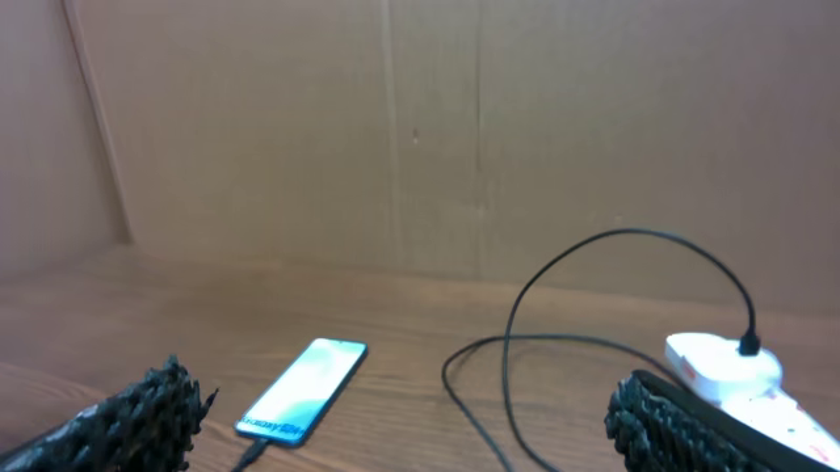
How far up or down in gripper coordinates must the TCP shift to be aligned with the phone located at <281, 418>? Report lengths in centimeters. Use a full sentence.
For the arm to point straight at the phone located at <281, 418>, its up/down shift in the gripper's own frame is 26.3 cm down.
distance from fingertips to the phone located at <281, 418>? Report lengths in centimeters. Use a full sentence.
The phone located at <281, 418> sits 37.2 cm from the gripper's fingertips.
